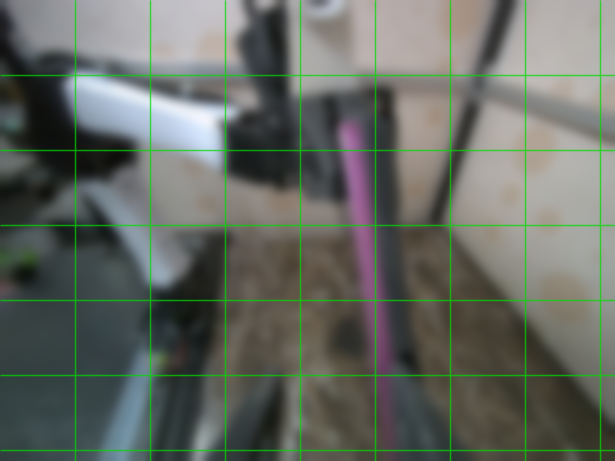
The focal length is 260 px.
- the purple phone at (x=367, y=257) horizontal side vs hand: Right.
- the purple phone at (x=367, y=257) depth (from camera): 9 cm.
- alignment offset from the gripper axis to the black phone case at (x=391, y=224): Right: 2 cm, up: 5 cm.
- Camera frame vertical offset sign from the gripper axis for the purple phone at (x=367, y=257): Up.
